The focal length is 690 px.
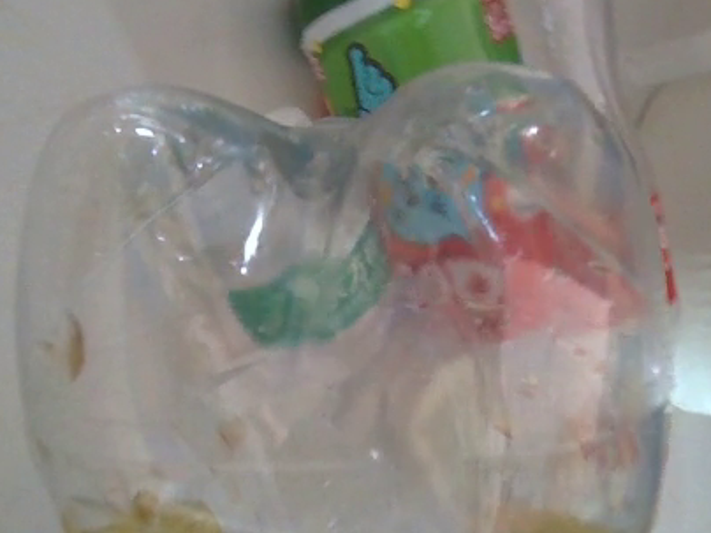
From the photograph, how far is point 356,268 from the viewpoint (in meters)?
0.17

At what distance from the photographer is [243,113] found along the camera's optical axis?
20.2 centimetres

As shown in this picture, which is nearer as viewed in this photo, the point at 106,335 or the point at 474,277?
the point at 106,335

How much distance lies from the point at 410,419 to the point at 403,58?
0.09m

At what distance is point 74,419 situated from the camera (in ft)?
0.53

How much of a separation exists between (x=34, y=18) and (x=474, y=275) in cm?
13.0

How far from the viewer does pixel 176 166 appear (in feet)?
0.59

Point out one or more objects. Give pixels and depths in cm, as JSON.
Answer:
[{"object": "green-labelled bottle", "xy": [409, 16], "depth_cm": 18.1}]

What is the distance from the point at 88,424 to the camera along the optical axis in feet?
0.54

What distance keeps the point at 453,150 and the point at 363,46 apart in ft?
0.12

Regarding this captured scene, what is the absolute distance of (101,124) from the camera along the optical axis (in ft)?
0.56

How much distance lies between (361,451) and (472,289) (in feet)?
0.20

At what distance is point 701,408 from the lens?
0.42 m

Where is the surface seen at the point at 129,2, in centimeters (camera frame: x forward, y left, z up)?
(18.0, 5.8, 6.8)

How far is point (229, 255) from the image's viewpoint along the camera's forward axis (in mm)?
175

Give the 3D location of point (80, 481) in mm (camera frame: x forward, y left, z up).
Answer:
(163, 66, -51)

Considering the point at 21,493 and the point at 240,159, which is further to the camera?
the point at 240,159
